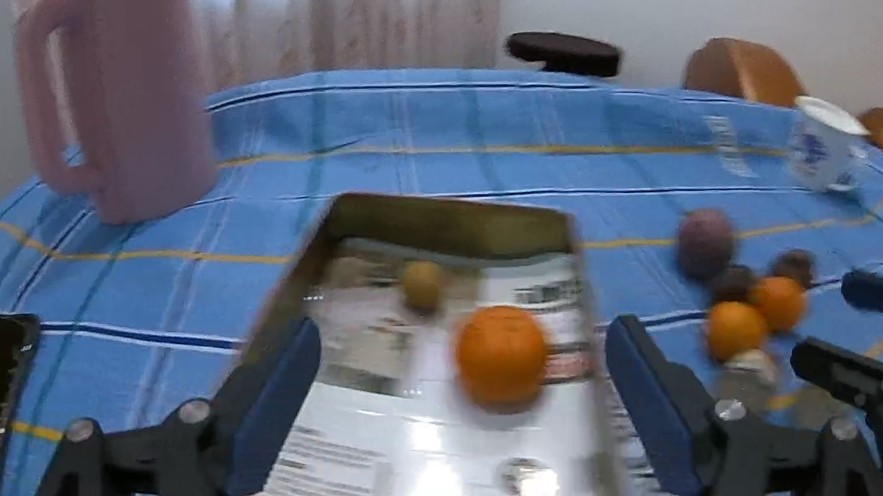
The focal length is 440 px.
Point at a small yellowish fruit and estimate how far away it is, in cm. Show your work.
Location: (421, 283)
Endpoints: (422, 260), (422, 315)
Size in the image = 315 - 260 = 55 px
Real size ≈ 3.1 cm
Distance from the camera = focal length * real size / size in the image = 440 * 3.1 / 55 = 24.8 cm
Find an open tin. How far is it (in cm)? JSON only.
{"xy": [452, 217], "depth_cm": 27.1}
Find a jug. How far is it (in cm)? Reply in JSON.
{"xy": [121, 95], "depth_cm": 25.8}
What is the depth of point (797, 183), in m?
0.44
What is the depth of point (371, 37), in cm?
146.5
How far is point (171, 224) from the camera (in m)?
0.30
